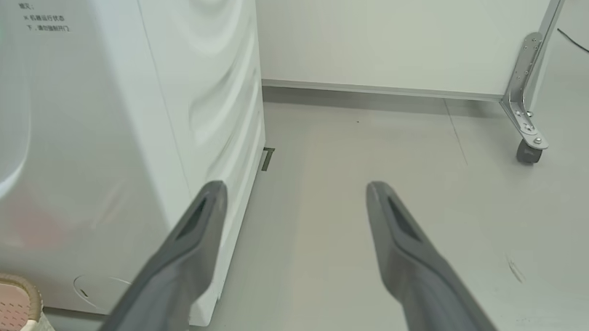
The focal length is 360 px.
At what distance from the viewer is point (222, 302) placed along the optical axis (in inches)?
21.16

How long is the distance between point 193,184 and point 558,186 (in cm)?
73.9

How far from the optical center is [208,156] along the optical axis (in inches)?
17.47

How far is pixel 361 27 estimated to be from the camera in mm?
827

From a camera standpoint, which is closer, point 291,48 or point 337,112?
point 291,48

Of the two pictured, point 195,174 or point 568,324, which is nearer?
point 195,174

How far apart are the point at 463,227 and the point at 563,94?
71.3 cm

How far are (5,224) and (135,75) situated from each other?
0.251 m

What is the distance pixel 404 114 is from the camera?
0.980m

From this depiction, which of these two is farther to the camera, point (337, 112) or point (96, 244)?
point (337, 112)

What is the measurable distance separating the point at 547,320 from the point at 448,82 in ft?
1.846

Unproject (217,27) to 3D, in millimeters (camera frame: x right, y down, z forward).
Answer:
(-99, -177, 464)

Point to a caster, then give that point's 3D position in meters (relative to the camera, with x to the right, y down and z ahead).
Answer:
(525, 148), at (0.493, -0.036, 0.776)

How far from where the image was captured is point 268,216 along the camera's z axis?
0.685 metres

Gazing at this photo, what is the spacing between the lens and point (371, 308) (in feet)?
1.727

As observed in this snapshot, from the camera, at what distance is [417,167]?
0.795 m

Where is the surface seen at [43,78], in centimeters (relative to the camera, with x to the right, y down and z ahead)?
(-18.0, -6.3, 25.0)

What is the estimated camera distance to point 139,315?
64 millimetres
